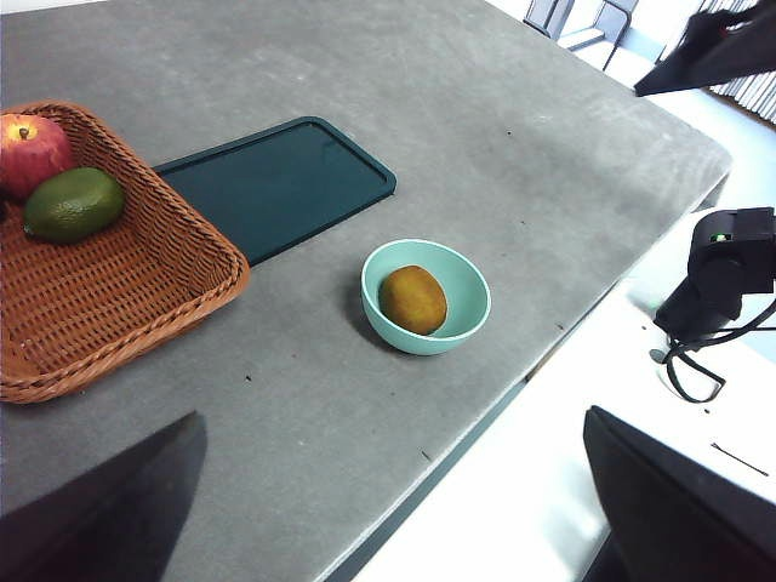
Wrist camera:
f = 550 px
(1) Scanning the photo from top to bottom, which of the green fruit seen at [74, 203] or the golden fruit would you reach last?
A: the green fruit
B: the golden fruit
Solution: B: the golden fruit
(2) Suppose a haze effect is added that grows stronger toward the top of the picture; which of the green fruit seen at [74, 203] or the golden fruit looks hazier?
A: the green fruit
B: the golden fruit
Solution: A: the green fruit
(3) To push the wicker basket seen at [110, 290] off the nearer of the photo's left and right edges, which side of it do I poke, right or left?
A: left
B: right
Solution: B: right
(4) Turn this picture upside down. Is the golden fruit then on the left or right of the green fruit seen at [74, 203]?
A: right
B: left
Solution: B: left
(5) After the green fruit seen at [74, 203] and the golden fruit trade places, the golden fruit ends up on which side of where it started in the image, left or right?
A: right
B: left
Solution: B: left
